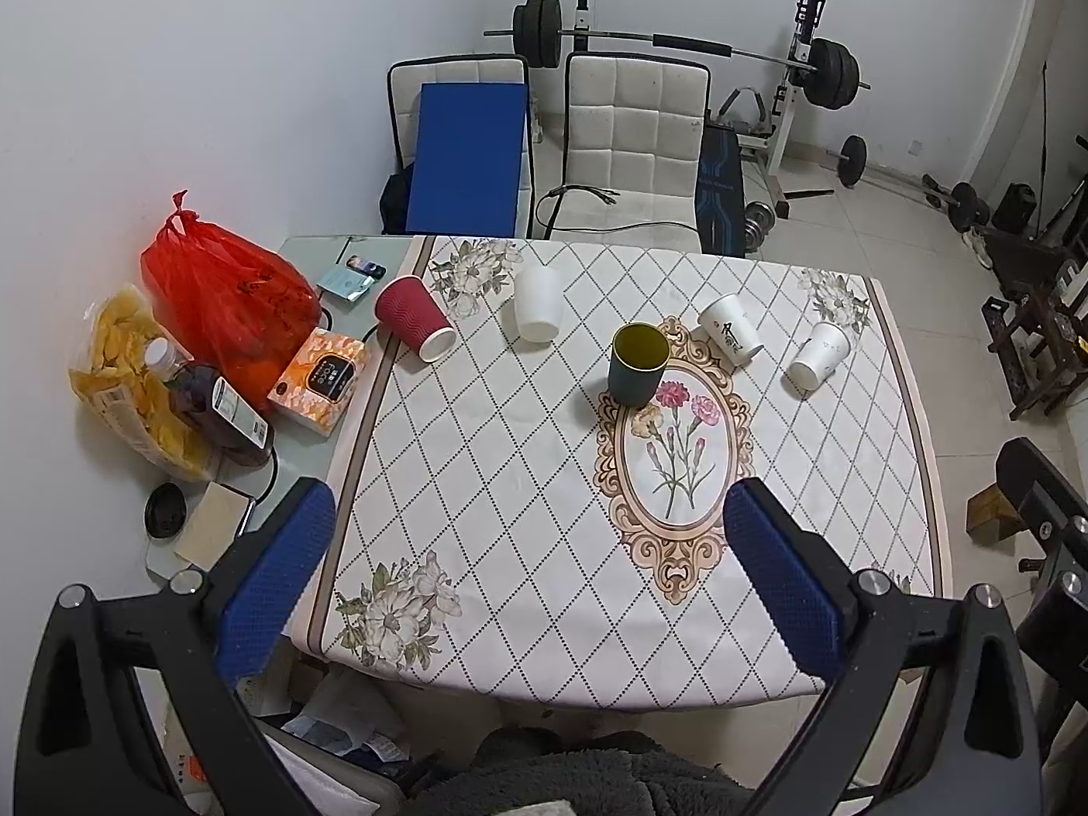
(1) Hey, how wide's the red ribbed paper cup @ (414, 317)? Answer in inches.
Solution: Roughly 3.0 inches.
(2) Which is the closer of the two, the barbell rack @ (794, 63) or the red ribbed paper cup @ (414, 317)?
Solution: The red ribbed paper cup.
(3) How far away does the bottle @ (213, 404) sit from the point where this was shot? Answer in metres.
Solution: Roughly 0.488 metres.
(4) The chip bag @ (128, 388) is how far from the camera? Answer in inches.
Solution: Roughly 16.1 inches.
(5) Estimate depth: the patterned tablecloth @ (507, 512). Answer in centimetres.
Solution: Roughly 56.4 centimetres.
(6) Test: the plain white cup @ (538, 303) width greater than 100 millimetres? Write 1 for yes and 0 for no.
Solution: 0
